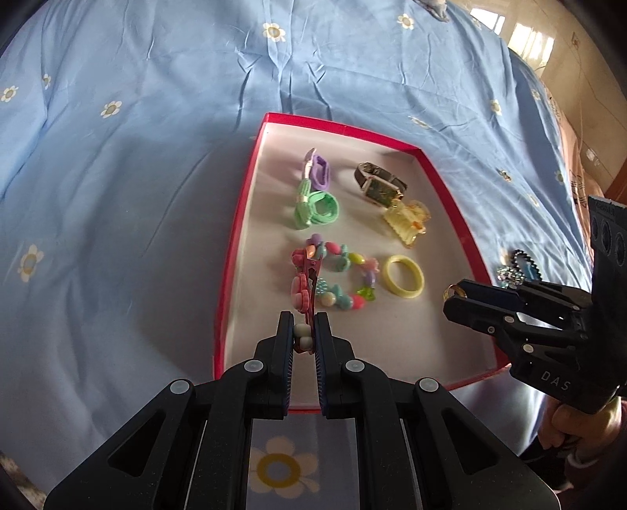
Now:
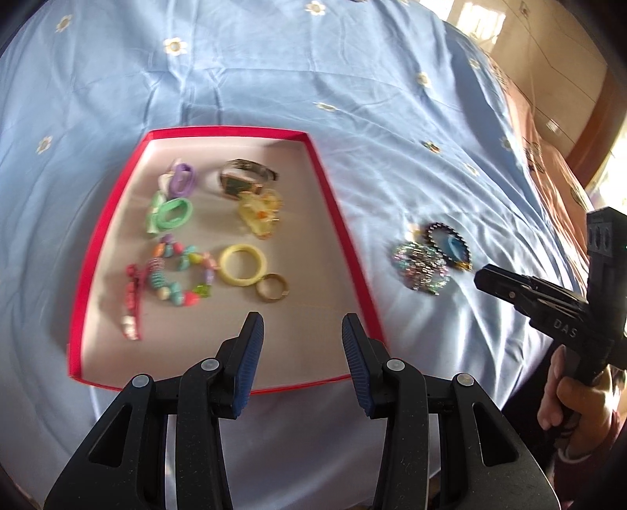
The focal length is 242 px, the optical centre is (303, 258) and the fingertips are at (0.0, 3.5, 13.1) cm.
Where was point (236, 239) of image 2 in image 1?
[385, 245]
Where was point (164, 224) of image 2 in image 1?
[319, 217]
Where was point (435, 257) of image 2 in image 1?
[521, 280]
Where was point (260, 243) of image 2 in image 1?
[407, 252]
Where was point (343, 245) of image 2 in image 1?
[471, 263]
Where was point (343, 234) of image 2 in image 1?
[473, 253]
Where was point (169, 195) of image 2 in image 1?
[312, 186]
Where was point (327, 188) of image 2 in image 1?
[454, 208]
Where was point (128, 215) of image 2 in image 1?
[257, 199]
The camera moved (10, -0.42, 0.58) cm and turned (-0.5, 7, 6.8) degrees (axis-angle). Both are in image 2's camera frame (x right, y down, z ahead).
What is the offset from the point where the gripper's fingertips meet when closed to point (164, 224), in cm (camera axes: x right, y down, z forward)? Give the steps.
In image 1: (319, 217)
Lens distortion: too large to triangulate
Estimated depth ≈ 17.5 cm
Right of the camera ≈ -11.4 cm
Down from the camera ≈ -2.8 cm
Offset = (right, down, depth) − fingertips = (-11.4, -2.8, 17.5) − (0.0, 3.5, 13.1) = (-11.4, -6.3, 4.4) cm
If I closed now, would that point be between the fingertips? no
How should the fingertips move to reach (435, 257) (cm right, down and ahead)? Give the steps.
In image 1: (521, 280)
Lens distortion: too large to triangulate
Estimated depth ≈ 22.8 cm
Right of the camera ≈ 14.0 cm
Down from the camera ≈ -0.2 cm
Offset = (right, down, depth) − fingertips = (14.0, -0.2, 22.8) − (0.0, 3.5, 13.1) = (14.0, -3.7, 9.7) cm
If I closed now, would that point be between the fingertips? no
